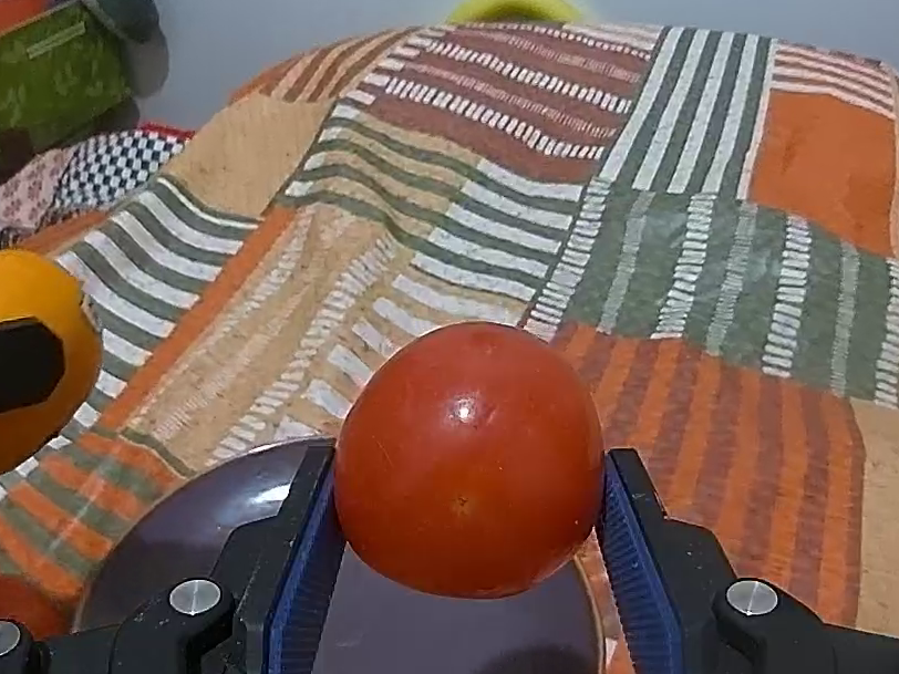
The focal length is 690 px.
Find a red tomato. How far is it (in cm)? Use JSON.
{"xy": [471, 449], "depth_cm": 9.4}
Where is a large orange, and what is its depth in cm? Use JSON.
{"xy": [2, 284], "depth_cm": 13.2}
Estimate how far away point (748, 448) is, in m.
0.284
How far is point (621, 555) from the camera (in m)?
0.095
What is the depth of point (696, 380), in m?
0.332
